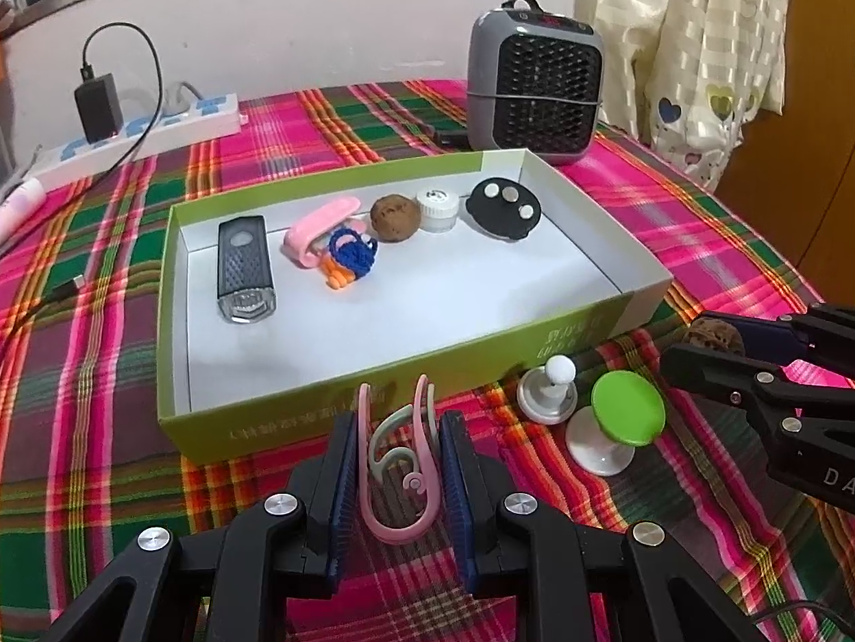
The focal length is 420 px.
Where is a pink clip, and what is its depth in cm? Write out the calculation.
Pixel: (338, 212)
Edge pixels: (290, 256), (360, 204)
Span in pixels = √((360 − 290)² + (256 − 204)²) = 87 px
Real span ≈ 4.8 cm
Distance from the camera = focal length × real span ÷ span in pixels = 420 × 4.8 ÷ 87 = 23.2 cm
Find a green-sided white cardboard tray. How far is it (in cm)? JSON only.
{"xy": [468, 308], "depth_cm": 21.0}
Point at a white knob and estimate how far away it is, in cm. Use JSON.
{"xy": [560, 370], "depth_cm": 14.7}
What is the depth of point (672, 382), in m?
0.142
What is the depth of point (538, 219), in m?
0.246
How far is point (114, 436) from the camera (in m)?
0.150
